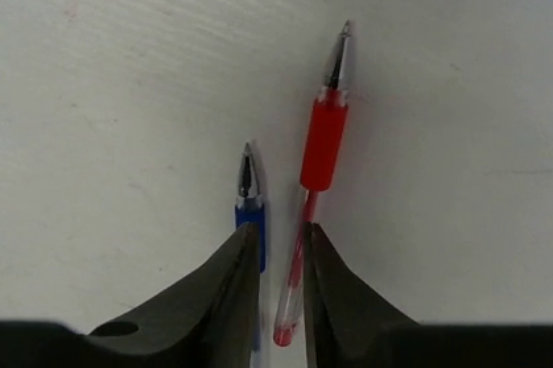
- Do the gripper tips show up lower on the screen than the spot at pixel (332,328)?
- no
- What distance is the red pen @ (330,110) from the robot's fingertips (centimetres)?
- 3.9 cm
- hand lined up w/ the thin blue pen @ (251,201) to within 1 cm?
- no
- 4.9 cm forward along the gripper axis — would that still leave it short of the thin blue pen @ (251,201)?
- no
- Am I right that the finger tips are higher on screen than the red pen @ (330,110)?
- no
